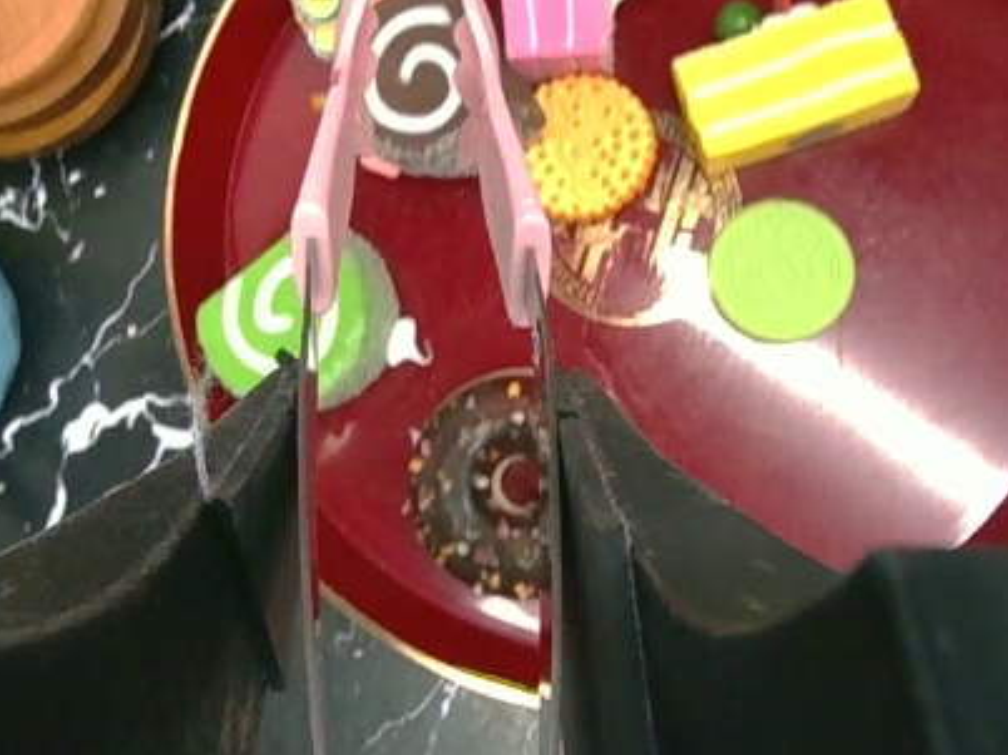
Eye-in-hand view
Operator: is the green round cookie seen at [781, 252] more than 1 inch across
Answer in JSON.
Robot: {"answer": true}
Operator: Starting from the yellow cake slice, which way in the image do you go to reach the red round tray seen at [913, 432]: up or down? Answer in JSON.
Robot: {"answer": "down"}
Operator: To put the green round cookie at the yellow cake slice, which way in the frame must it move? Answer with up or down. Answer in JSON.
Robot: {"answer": "up"}
